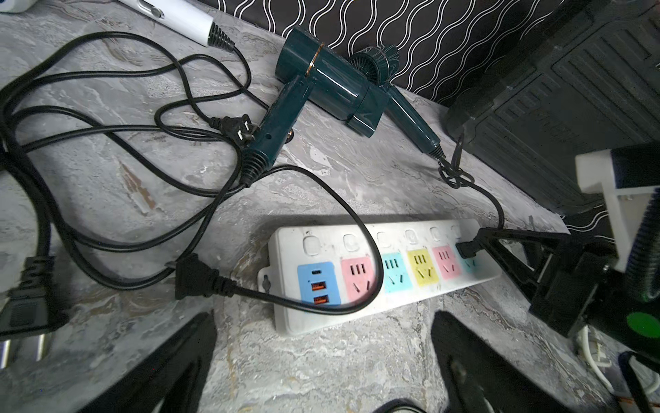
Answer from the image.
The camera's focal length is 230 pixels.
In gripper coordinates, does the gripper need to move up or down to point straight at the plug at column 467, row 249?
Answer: down
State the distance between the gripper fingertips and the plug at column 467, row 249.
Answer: approximately 25.7 cm
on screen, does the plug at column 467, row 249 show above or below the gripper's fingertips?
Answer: above
